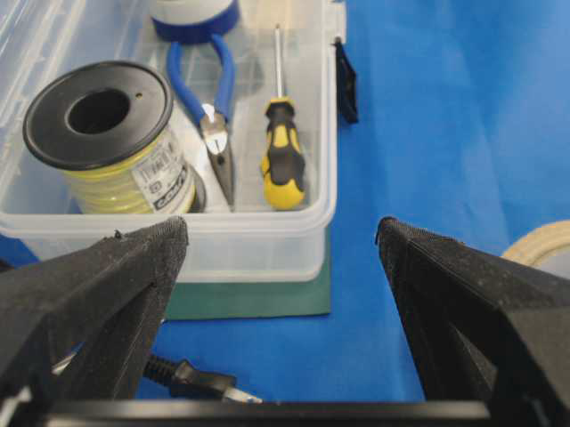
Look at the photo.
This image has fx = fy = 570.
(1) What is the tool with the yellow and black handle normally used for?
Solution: It is a screwdriver, normally used for turning screws.
(2) The box seen at [266, 249] is how far from the camera in inches?
Solution: 11.7 inches
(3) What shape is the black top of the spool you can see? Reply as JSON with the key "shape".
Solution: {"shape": "round"}
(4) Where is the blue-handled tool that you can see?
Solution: The blue-handled tool is in the clear plastic bin.
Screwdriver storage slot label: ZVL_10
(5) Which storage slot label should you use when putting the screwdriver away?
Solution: The screwdriver should go in the slot labelled ZVL_10.
